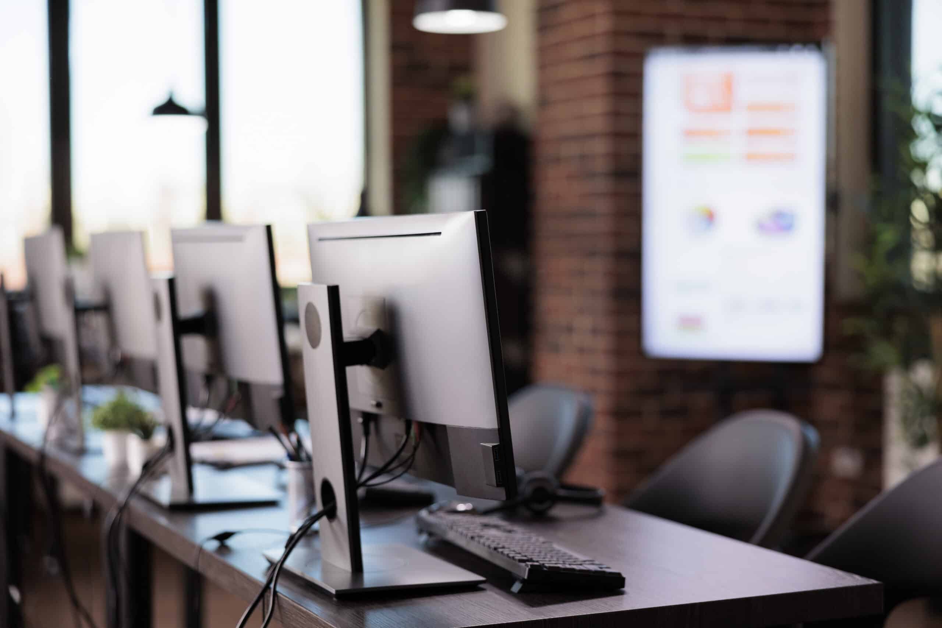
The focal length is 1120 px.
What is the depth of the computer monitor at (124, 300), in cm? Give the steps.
Edges: (114, 231), (140, 387)
True size ≈ 38.3 cm
Size in pixels = √((140 − 114)² + (387 − 231)²) = 158 px
Depth = focal length × true size / size in pixels = 1120 × 38.3 / 158 = 271.5 cm
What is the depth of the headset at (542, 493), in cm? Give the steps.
Edges: (488, 507), (599, 507)
True size ≈ 21.8 cm
Size in pixels = 599 − 488 = 111 px
Depth = focal length × true size / size in pixels = 1120 × 21.8 / 111 = 220.0 cm
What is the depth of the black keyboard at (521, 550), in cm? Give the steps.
Edges: (422, 510), (607, 592)
True size ≈ 30.7 cm
Size in pixels = √((607 − 422)² + (592 − 510)²) = 202 px
Depth = focal length × true size / size in pixels = 1120 × 30.7 / 202 = 170.2 cm
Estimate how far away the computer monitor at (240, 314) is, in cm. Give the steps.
Edges: (227, 223), (251, 425)
True size ≈ 39.1 cm
Size in pixels = √((251 − 227)² + (425 − 223)²) = 203 px
Depth = focal length × true size / size in pixels = 1120 × 39.1 / 203 = 215.7 cm
